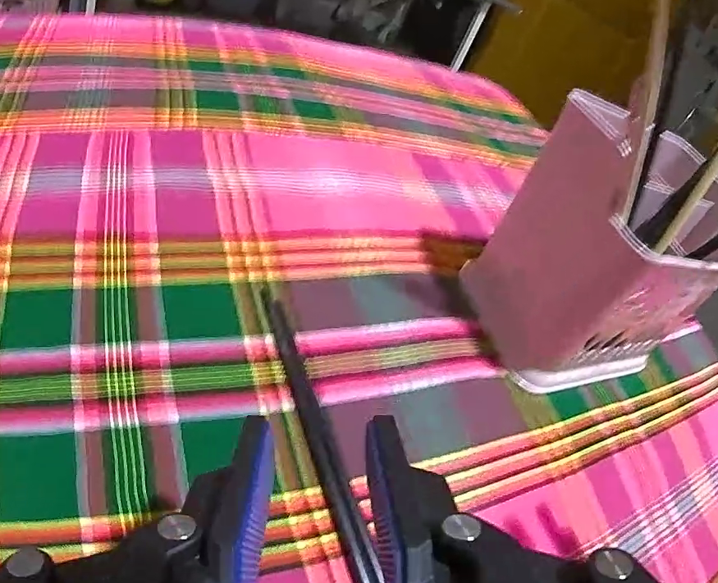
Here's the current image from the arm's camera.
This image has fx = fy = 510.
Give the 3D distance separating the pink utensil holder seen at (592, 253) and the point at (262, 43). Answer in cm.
Approximately 40.7 cm.

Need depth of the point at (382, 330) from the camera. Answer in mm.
I'd estimate 267 mm.

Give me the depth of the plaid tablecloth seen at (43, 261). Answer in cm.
21.5 cm from the camera.

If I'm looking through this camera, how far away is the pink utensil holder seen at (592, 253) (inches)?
I'd say 9.1 in.

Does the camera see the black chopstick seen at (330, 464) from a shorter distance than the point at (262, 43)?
yes

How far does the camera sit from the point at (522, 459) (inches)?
Around 9.5 in.

